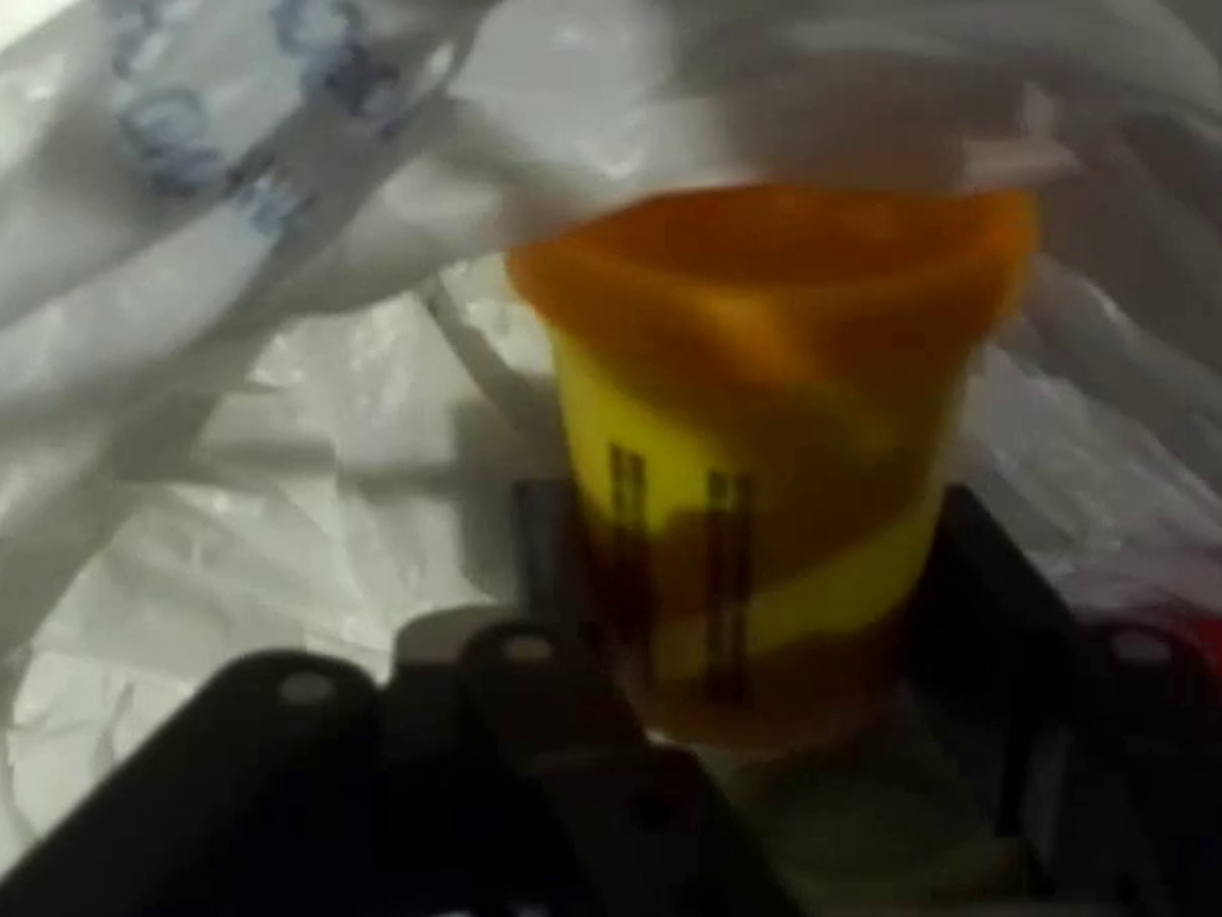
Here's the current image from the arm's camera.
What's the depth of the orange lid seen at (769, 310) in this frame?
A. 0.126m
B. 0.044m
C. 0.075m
A
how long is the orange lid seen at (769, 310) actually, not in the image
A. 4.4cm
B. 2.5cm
A
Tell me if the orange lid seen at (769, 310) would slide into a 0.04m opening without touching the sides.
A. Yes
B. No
A
